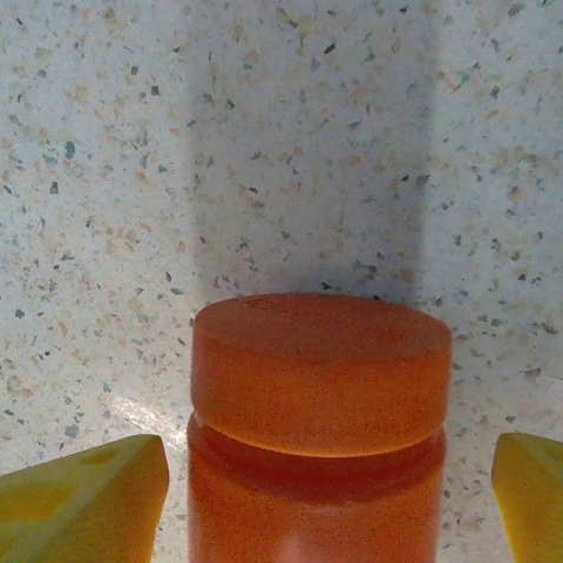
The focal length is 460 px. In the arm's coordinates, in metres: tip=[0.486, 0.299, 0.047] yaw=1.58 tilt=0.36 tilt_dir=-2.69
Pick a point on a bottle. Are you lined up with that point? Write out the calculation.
Bottle: pixel (314, 504)
Going straight down, the gripper lands at: (328, 456)
Gap right in the image ≈ 0.001 m
Gap up in the image ≈ 0.003 m
Image right, in the arm's axes = (cos(yaw), sin(yaw)) = (cos(1.58), sin(1.58)) = (-0.009, 1.000)
Image up, in the arm's axes = (-sin(yaw), cos(yaw)) = (-1.000, -0.009)
Move = gap right × image right + gap up × image up = 0.001 × (-0.009, 1.000) + 0.003 × (-1.000, -0.009) = (-0.003, 0.001) m
Target = tip + move = (0.486, 0.299) + (-0.003, 0.001) = (0.483, 0.300) m
Length of the move = √((-0.003)² + 0.001²) = 0.003 m
Lined up (within 0.02 m)? 0.003 < 0.02, so yes
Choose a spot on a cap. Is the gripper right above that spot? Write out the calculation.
Cap: pixel (320, 371)
Going straight down, the gripper lands at: (328, 456)
Gap right in the image ≈ 0.002 m
Gap up in the image ≈ 0.025 m
Image right, in the arm's axes = (cos(yaw), sin(yaw)) = (cos(1.58), sin(1.58)) = (-0.009, 1.000)
Image up, in the arm's axes = (-sin(yaw), cos(yaw)) = (-1.000, -0.009)
Move = gap right × image right + gap up × image up = 0.002 × (-0.009, 1.000) + 0.025 × (-1.000, -0.009) = (-0.025, 0.002) m
Target = tip + move = (0.486, 0.299) + (-0.025, 0.002) = (0.461, 0.301) m
Length of the move = √((-0.025)² + 0.002²) = 0.025 m
Lined up (within 0.02 m)? 0.025 ≥ 0.02, so no
